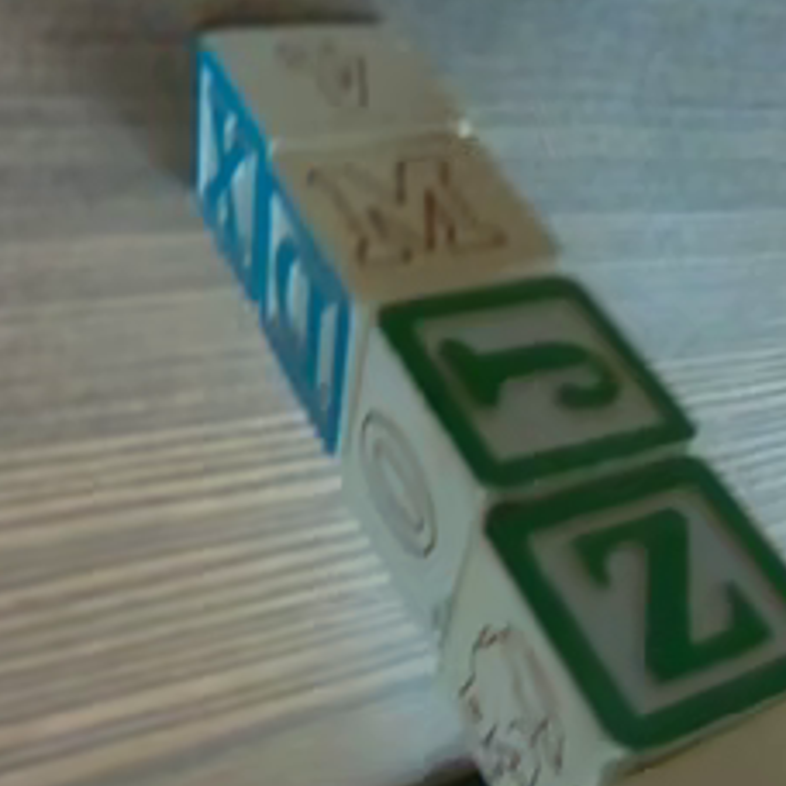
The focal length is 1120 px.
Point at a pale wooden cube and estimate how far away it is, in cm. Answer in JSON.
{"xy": [639, 622], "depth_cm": 11.1}
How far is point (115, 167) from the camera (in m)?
0.168
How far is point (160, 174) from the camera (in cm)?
17.3
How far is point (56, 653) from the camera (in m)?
0.249
